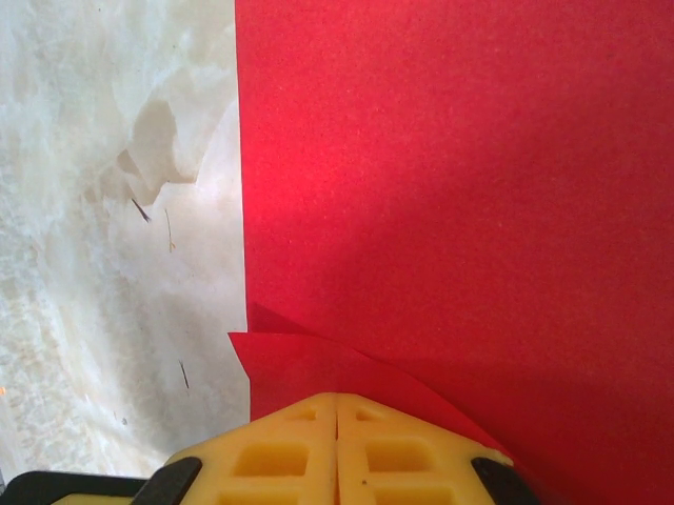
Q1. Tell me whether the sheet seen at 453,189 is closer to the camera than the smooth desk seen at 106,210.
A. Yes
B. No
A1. A.

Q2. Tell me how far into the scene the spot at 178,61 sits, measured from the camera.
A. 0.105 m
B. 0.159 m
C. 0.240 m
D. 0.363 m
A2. A.

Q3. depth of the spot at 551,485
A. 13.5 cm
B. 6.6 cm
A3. B.

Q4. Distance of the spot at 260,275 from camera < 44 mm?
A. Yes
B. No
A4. B.

